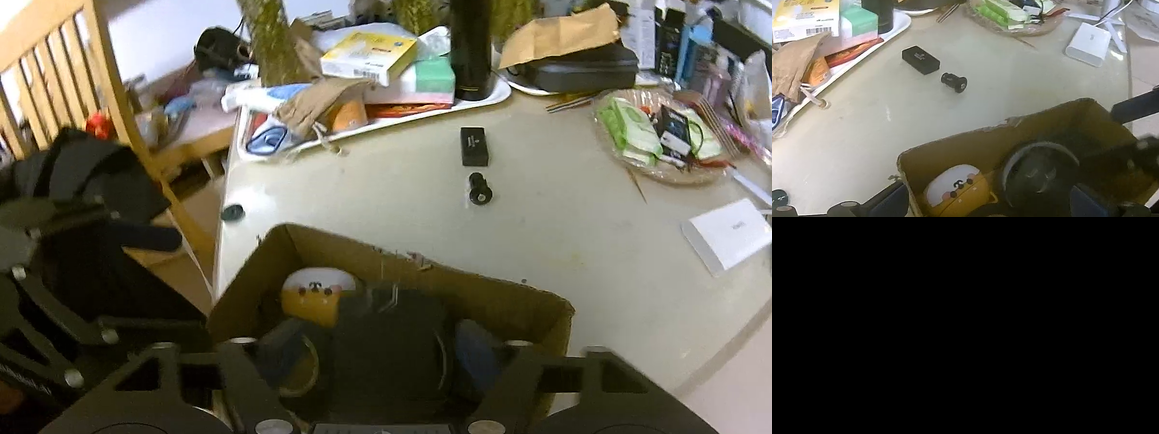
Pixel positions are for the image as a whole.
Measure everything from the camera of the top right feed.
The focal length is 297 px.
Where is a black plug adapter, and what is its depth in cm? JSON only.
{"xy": [954, 83], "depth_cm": 43.0}
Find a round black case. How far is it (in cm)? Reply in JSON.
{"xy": [1040, 172], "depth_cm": 26.6}
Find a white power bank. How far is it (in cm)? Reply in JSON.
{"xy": [1086, 45], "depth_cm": 57.3}
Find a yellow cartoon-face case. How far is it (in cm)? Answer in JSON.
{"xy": [958, 192], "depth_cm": 25.8}
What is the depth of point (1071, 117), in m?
0.344
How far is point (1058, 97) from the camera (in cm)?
46.6
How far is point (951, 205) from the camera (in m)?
0.251
